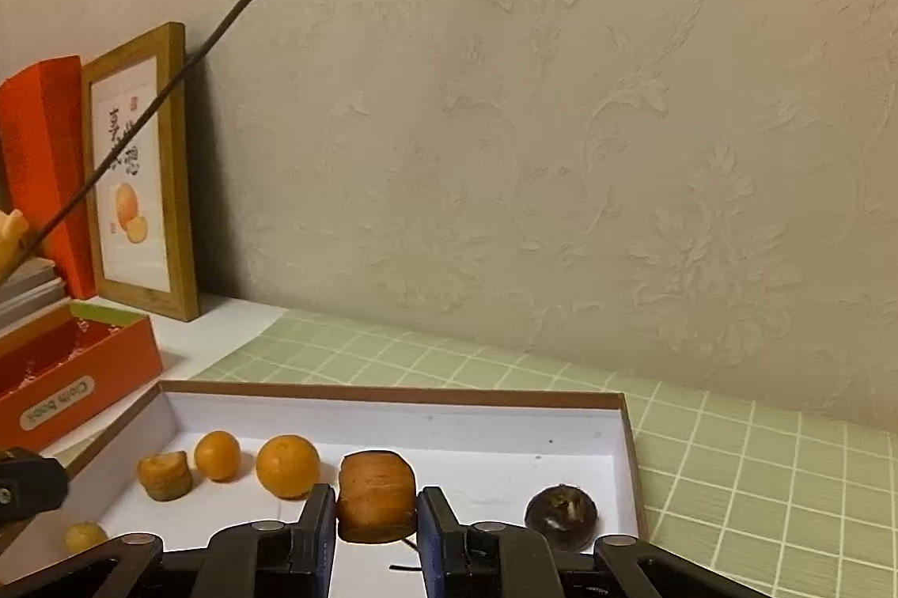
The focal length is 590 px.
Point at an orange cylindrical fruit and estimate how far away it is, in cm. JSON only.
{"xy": [375, 496], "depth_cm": 13.6}
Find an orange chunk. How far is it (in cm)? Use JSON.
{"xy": [165, 475], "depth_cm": 35.1}
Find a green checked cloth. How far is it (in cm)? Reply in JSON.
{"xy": [813, 492], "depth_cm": 28.0}
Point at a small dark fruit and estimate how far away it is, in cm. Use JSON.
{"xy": [560, 516], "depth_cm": 27.9}
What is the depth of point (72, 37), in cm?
72.4
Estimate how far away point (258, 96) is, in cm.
56.3
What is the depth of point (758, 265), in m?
0.35
